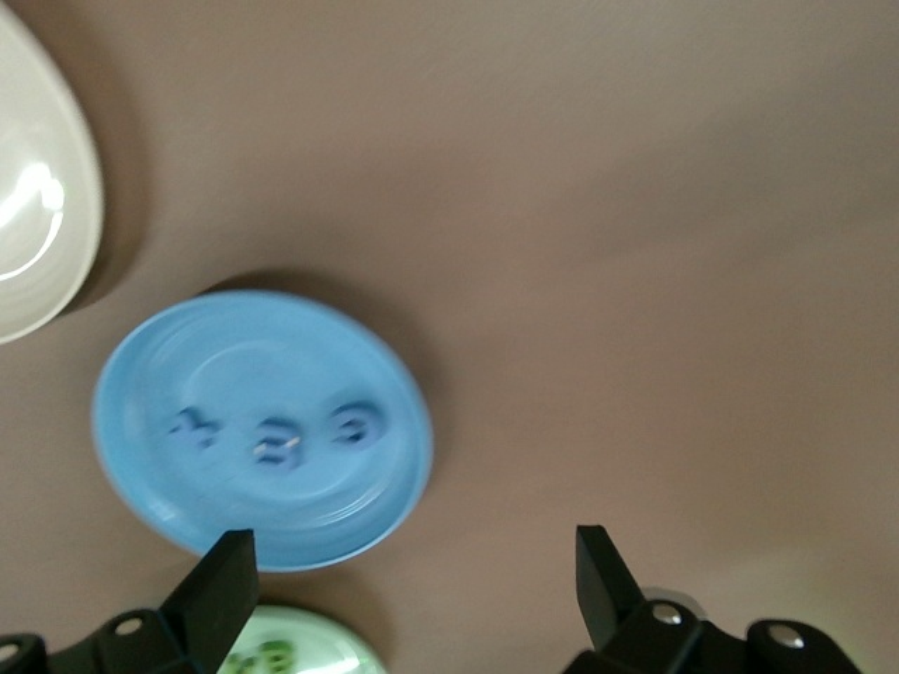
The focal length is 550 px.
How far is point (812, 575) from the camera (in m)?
0.421
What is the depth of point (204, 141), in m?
0.281
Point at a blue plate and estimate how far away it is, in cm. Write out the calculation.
Position in the image: (254, 410)
Edges: (97, 386), (429, 471)
Span in pixels = √((429 − 97)² + (471 − 386)²) = 343 px
Physical span ≈ 19.8 cm
Distance from the camera = focal length × physical span / span in pixels = 550 × 19.8 / 343 = 31.7 cm
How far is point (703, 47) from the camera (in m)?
0.269
